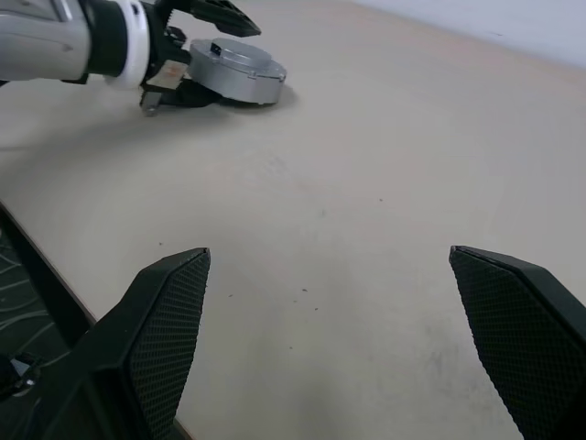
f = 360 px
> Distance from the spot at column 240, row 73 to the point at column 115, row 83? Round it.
10 cm
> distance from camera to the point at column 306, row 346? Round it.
16 cm
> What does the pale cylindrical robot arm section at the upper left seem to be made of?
Metal
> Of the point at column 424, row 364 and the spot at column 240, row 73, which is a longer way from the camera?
the spot at column 240, row 73
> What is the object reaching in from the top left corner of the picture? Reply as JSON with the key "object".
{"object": "robot arm with a gripper"}
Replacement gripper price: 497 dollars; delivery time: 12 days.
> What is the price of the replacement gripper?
497 dollars
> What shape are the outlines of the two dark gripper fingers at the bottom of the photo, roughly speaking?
Tapered wedges
